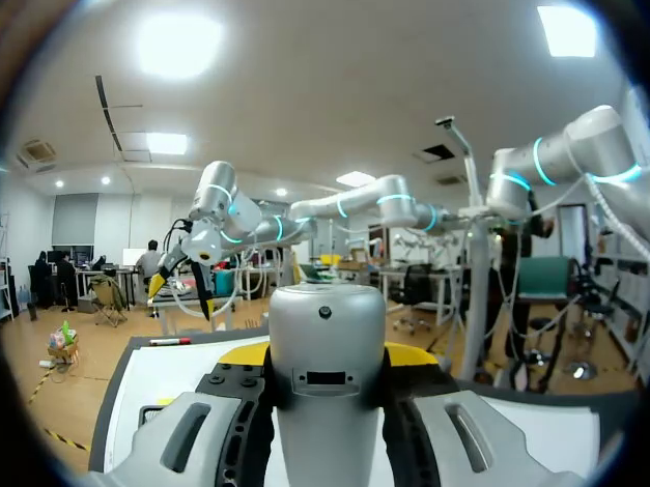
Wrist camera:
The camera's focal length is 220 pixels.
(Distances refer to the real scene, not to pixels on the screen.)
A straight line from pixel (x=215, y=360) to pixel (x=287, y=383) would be 52.7 cm long.
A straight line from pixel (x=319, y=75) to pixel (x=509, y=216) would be 195.6 cm long.
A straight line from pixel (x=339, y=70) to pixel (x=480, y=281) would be 195.6 cm long.
